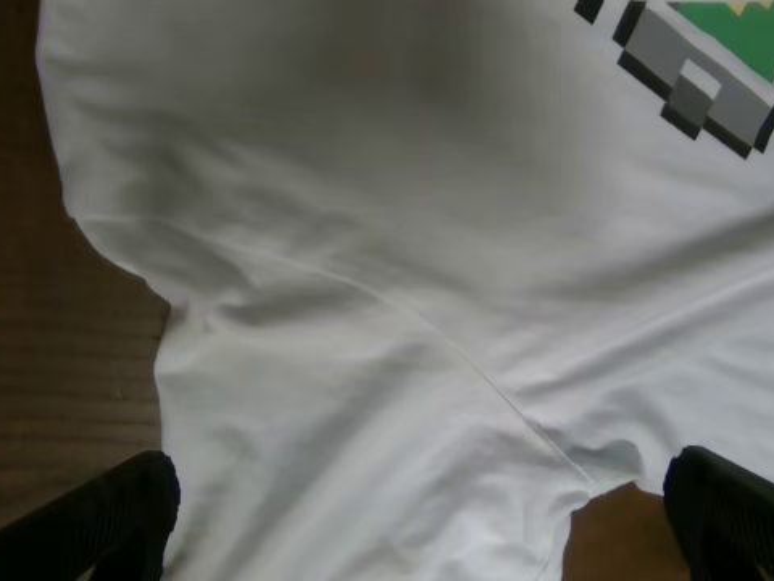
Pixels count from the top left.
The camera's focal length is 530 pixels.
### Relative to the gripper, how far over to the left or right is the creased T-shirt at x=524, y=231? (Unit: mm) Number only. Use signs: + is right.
38

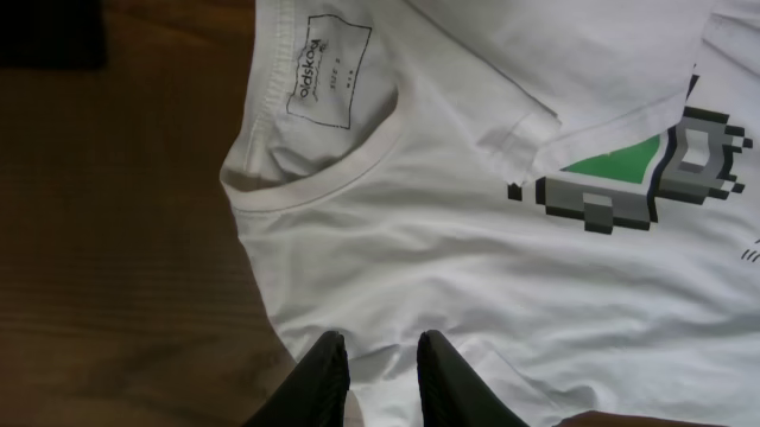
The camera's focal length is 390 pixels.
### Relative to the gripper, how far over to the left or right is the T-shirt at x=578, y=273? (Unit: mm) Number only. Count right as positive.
128

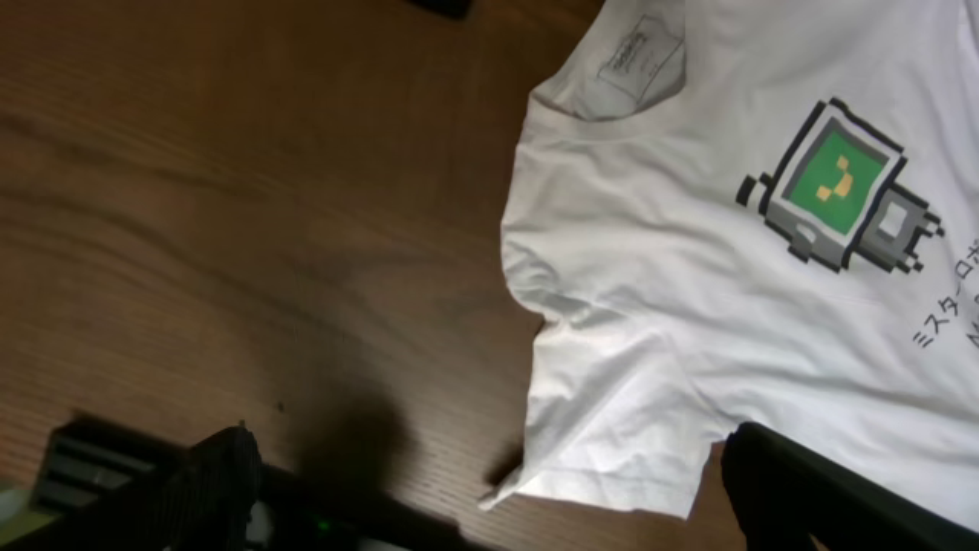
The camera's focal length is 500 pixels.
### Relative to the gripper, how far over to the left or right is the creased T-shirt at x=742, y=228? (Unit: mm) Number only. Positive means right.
179

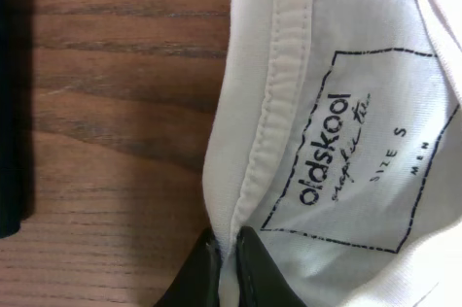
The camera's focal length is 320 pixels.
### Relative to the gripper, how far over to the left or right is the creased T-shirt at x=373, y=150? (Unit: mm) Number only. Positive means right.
42

